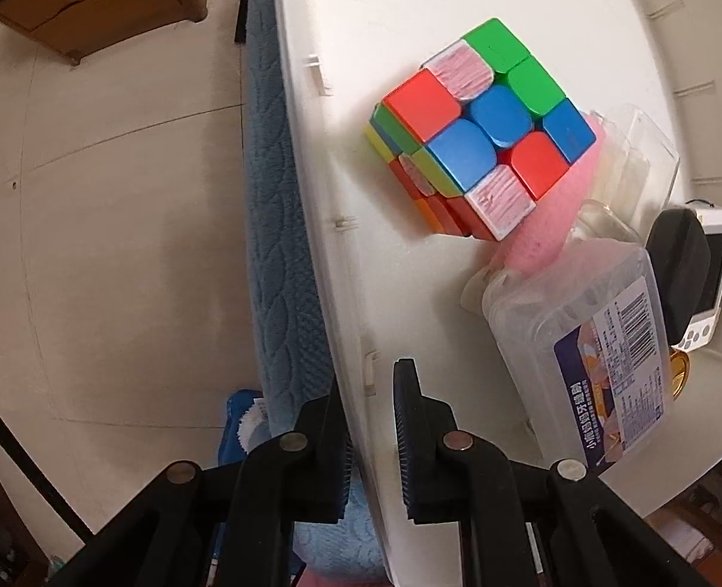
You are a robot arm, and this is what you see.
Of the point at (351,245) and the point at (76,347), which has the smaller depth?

The point at (351,245).

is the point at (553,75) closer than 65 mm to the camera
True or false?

False.

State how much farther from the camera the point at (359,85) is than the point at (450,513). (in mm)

96 mm.

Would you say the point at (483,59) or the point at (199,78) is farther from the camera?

The point at (199,78).

